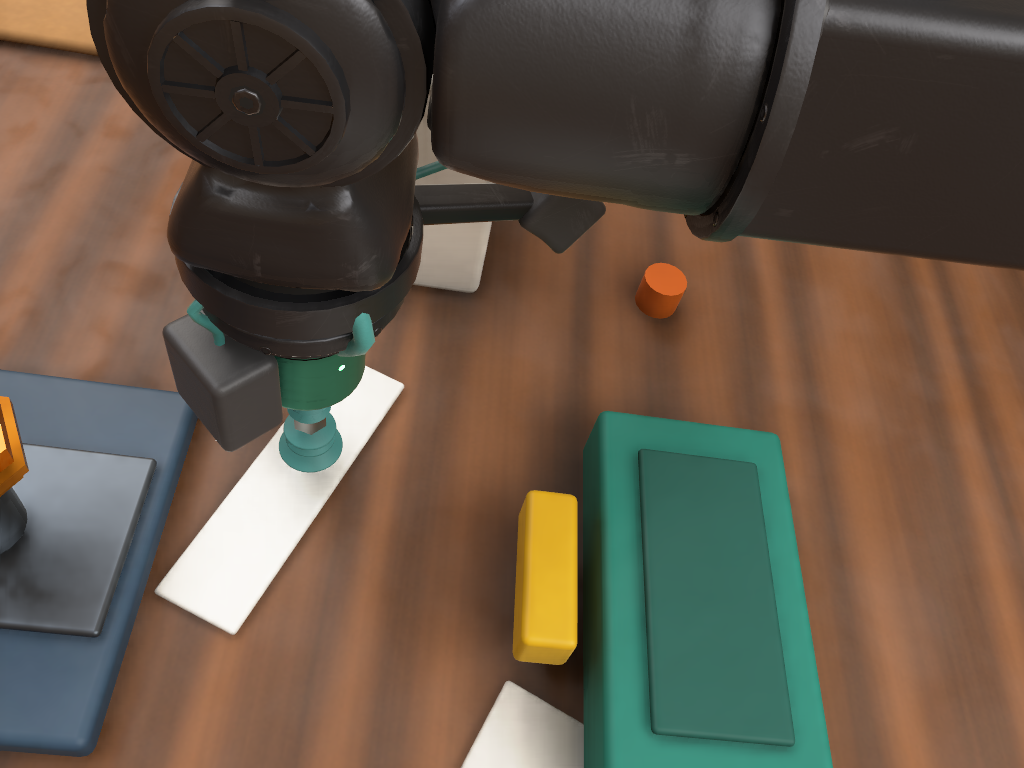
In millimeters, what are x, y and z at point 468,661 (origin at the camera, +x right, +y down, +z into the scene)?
(-16, 105, 324)

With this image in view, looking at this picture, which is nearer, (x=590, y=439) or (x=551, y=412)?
(x=590, y=439)

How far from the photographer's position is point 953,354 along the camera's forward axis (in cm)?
46.1

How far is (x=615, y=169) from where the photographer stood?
17.8 centimetres

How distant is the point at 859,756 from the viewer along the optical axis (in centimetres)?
32.8

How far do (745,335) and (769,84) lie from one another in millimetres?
293

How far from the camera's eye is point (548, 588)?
30.3cm

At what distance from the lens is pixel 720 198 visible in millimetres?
192

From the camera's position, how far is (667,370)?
422 millimetres

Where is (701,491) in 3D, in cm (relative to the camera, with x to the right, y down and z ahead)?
(7.5, 4.2, 33.8)

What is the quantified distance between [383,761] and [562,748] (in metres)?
0.064

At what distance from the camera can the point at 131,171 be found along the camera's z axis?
439 mm

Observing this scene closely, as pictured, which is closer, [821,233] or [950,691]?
[821,233]

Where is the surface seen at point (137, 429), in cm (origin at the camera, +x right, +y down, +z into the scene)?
(-14.8, 1.8, 34.0)

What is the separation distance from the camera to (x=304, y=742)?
29.8 cm

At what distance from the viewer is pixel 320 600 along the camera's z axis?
0.328 metres

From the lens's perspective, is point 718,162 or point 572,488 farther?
point 572,488

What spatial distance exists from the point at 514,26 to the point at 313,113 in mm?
43

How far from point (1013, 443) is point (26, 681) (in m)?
0.443

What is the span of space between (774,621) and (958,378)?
0.711ft

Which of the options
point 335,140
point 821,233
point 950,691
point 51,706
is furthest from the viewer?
point 950,691

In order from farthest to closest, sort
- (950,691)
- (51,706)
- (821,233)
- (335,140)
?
(950,691), (51,706), (821,233), (335,140)

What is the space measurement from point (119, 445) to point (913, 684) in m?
0.331
